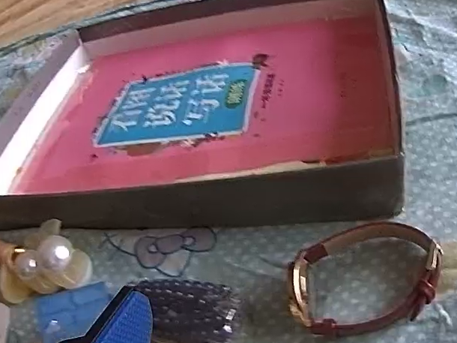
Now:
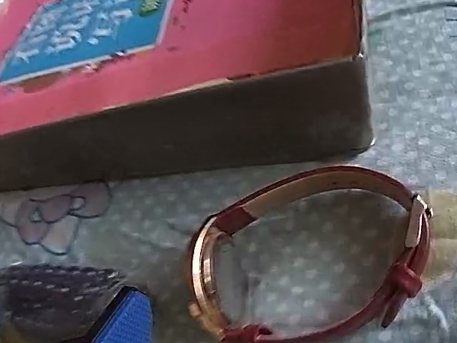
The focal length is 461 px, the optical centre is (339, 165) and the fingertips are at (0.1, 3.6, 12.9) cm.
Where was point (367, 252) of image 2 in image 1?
[400, 277]
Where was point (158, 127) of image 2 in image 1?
[251, 193]
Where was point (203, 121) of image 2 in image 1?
[285, 191]
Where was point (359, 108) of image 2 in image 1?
[395, 187]
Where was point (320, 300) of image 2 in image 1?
[369, 307]
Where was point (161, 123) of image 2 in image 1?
[254, 191]
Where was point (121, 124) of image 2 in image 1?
[222, 190]
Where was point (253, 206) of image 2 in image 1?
[328, 246]
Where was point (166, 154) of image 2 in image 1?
[258, 212]
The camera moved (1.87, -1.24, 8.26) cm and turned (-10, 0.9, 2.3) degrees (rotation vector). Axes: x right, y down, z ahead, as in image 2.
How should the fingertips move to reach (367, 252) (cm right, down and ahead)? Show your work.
In image 1: (400, 277)
Lens distortion: small
Without the rotation = (400, 277) rotated by (10, -0.9, -2.3) degrees = (394, 192)
Disparity in y = 192 - 252 = -60 px
Pixels from centre = 192 - 165 = 27 px
Depth = (focal length * move down - pixels from centre * move ahead) / disparity = (461 * (-1.24) - 27 * 8.26) / (-60) = (-571.64 - 223.02) / (-60) = -794.66 / (-60) = 13.2 cm
Right of the camera = (x - centre x) * depth / focal length = (367 - 339) * 13.2 / 461 = 0.8 cm
Down from the camera = (y - centre y) * depth / focal length = (252 - 165) * 13.2 / 461 = 2.5 cm
Offset = (right, down, depth) - fingertips = (0.8, 2.5, 13.2) - (0.1, 3.6, 12.9) = (0.7, -1.1, 0.3) cm
Between the fingers? maybe
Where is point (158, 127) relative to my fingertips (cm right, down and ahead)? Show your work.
In image 1: (251, 193)
Lens distortion: too large to triangulate
Depth: about 14.0 cm
Right of the camera: about -5.8 cm
Down from the camera: about -1.2 cm
Offset = (right, down, depth) - fingertips = (-5.8, -1.2, 14.0) - (0.1, 3.6, 12.9) = (-5.9, -4.8, 1.1) cm
Between the fingers? no
